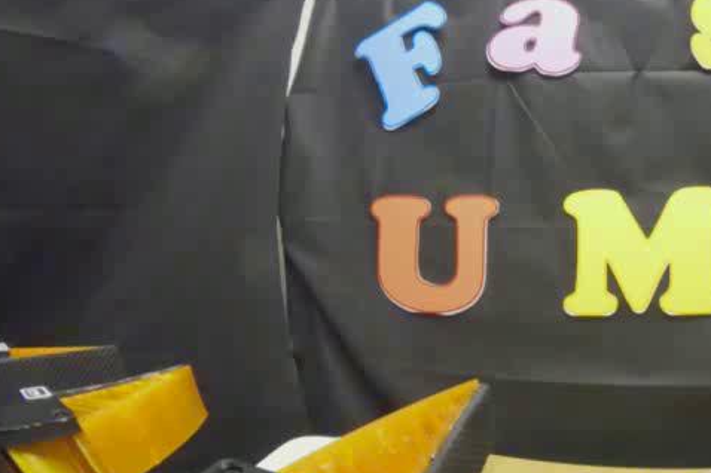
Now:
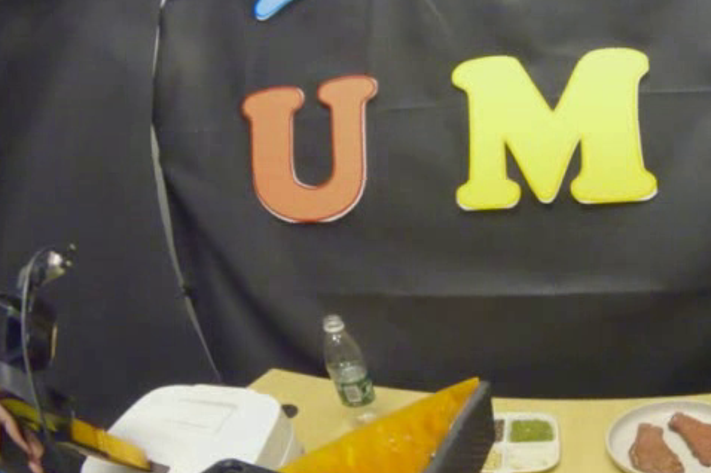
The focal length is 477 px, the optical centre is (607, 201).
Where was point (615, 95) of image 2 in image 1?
[699, 227]
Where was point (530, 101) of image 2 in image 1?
[628, 230]
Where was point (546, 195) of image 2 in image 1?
[639, 307]
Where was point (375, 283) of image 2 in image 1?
[483, 367]
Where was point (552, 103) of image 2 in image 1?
[647, 232]
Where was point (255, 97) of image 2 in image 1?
[383, 200]
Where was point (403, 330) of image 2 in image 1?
[504, 408]
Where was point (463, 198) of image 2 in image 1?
[569, 306]
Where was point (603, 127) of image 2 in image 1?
[688, 253]
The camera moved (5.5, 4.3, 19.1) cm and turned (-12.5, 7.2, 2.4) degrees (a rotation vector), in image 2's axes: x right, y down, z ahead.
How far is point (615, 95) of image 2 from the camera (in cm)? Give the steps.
In image 1: (699, 227)
Lens distortion: too large to triangulate
Depth: about 83.3 cm
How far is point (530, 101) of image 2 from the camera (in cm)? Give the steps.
In image 1: (628, 230)
Lens distortion: too large to triangulate
Depth: about 83.0 cm
